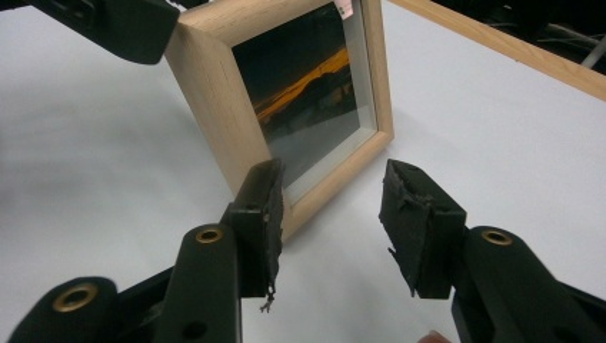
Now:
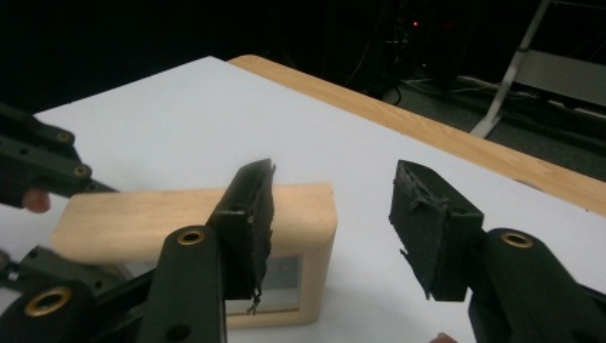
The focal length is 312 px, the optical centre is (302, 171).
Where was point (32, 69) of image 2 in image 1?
out of view
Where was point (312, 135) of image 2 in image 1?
[404, 49]
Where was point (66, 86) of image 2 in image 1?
out of view
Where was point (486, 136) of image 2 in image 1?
hidden
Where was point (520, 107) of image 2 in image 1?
out of view
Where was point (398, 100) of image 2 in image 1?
hidden
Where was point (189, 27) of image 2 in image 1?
out of view
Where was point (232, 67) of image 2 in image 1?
out of view
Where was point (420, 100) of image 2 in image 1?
hidden
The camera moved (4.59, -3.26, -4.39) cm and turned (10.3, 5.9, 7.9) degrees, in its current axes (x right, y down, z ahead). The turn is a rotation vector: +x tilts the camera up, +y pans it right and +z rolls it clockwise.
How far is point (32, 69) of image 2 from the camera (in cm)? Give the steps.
Same point in image 1: out of view, so can't triangulate
Depth ≈ 75.6 cm
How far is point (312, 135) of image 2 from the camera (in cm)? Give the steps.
Same point in image 1: (404, 49)
Lens distortion: small
Without the rotation = (404, 49) rotated by (-10.3, -5.9, -7.9) degrees = (353, 103)
Shift in x = 353 − 312 = 41 px
Pixels from centre = 353 − 302 = 51 px
Depth = (focal length × move right − pixels from centre × move ahead) / shift = (312 × 4.59 − 51 × (-4.39)) / 41 = (1432.08 − (-223.89)) / 41 = 1655.97 / 41 = 40.4 cm
